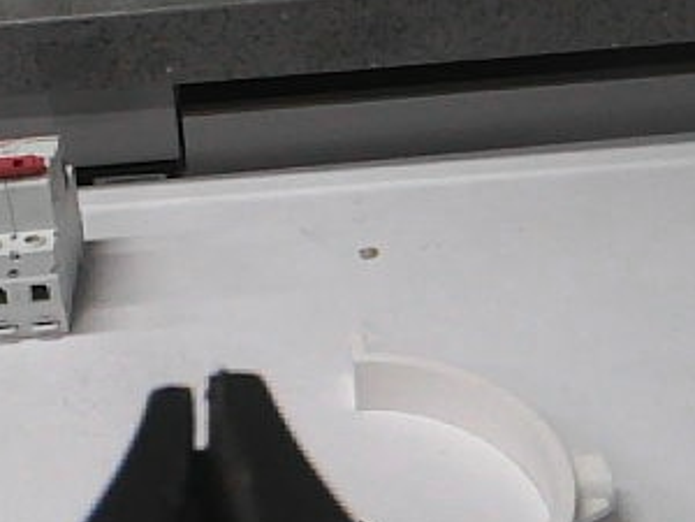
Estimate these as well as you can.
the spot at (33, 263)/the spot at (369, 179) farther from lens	the spot at (369, 179)
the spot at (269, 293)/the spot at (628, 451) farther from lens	the spot at (269, 293)
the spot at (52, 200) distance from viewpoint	45.4 centimeters
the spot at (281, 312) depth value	48.1 centimeters
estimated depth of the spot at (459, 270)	50.5 centimeters
